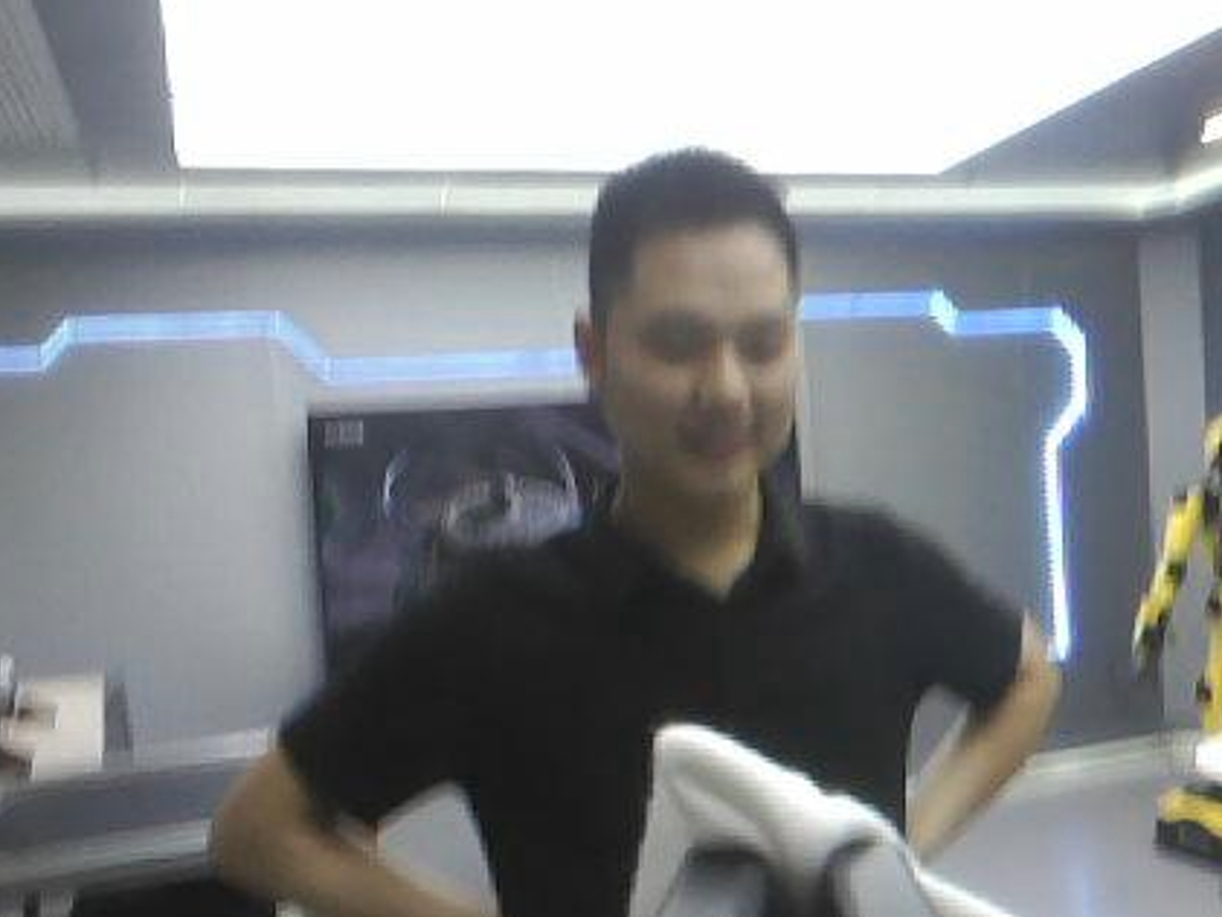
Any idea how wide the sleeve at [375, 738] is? Around 13.8 centimeters.
